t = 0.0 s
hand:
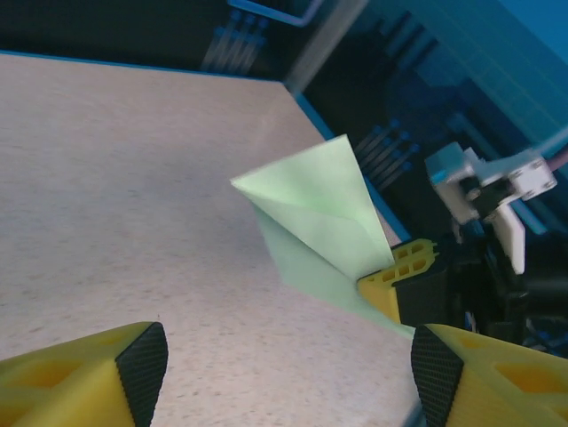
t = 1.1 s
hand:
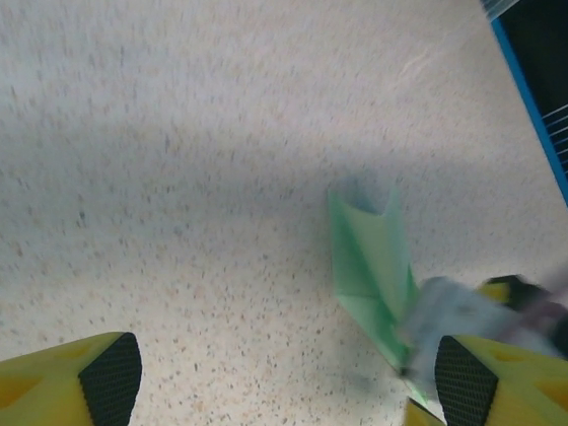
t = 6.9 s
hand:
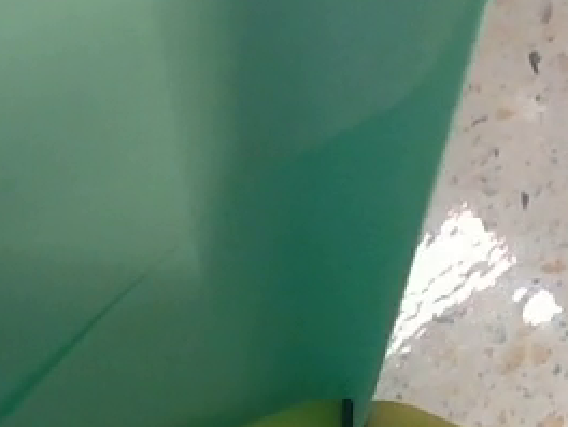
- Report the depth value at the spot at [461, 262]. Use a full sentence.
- Relative to the camera, the spot at [461, 262] sits at a depth of 4.0 inches.
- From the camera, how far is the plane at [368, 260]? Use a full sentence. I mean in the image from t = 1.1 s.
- The plane at [368, 260] lies at roughly 14.7 inches from the camera.
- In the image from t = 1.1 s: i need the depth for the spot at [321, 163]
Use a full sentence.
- Measured from the camera, the spot at [321, 163] is 15.1 inches away.
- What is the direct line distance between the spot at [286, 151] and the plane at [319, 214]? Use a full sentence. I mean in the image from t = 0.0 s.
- The spot at [286, 151] and the plane at [319, 214] are 19.0 inches apart.
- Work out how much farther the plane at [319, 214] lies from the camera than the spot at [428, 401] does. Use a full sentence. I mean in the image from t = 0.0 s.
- Measured from the camera, the plane at [319, 214] sits behind the spot at [428, 401] by 6.6 inches.
